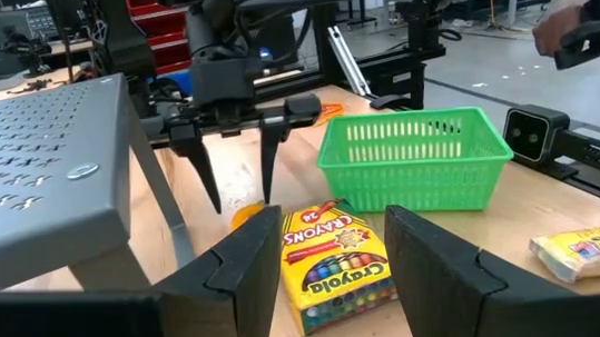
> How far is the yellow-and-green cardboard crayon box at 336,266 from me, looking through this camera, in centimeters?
24.0 cm
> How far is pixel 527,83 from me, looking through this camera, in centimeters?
281.7 cm
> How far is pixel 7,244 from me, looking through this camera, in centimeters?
9.7 cm
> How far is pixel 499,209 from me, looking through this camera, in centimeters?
30.4 cm
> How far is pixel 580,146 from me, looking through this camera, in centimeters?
31.3 cm
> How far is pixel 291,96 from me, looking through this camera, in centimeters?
69.5 cm
